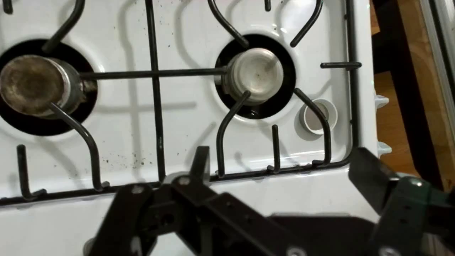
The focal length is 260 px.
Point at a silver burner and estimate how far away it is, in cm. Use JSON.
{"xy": [257, 75], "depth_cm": 30.0}
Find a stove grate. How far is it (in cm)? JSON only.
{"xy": [157, 106], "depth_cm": 29.9}
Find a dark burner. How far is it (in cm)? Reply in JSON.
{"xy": [32, 85], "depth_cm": 26.2}
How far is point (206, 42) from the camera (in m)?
0.31
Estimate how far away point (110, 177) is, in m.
0.29
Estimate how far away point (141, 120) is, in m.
0.30
